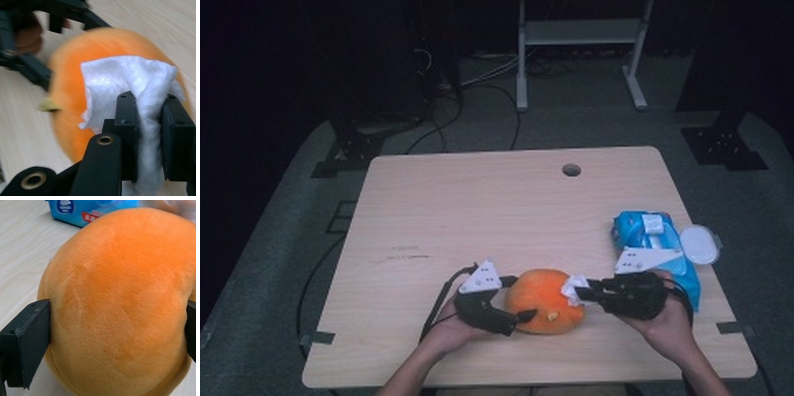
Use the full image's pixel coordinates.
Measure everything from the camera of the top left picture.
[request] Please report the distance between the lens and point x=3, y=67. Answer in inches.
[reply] 13.0 inches
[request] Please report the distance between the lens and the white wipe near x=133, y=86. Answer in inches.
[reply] 3.9 inches
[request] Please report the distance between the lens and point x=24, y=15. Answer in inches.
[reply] 8.2 inches
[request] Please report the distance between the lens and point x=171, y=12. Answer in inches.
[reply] 12.5 inches
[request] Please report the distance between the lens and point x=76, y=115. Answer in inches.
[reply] 4.8 inches
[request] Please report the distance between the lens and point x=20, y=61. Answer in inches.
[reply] 6.7 inches
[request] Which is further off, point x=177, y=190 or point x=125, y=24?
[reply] point x=125, y=24
